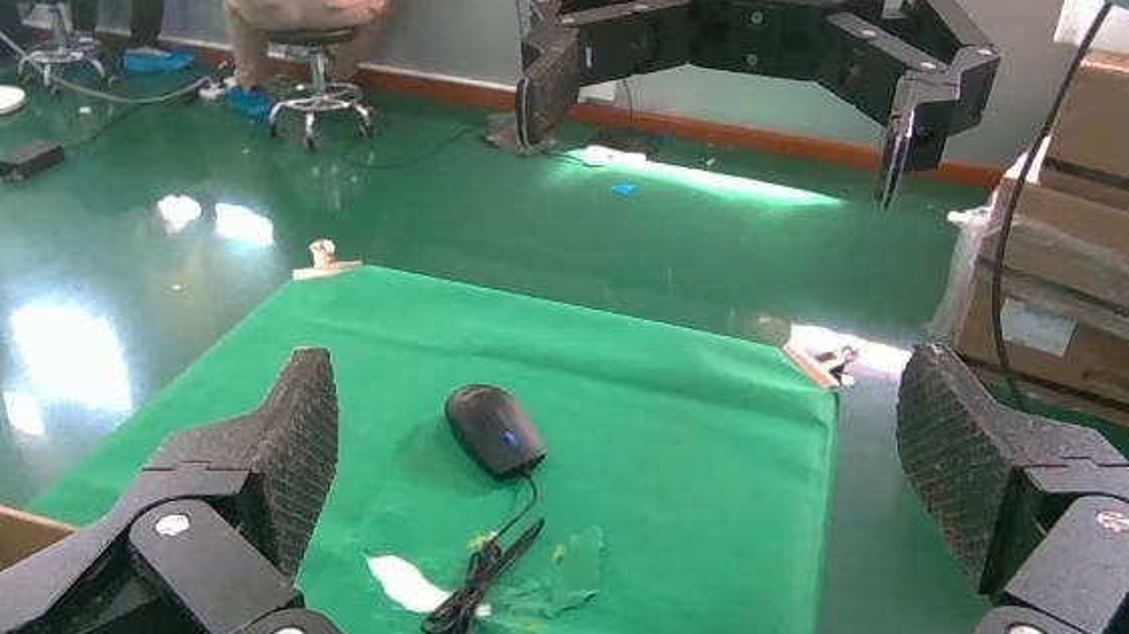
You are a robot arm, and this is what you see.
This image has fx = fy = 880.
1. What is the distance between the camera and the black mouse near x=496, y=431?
About 732 mm
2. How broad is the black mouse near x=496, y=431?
About 60 mm
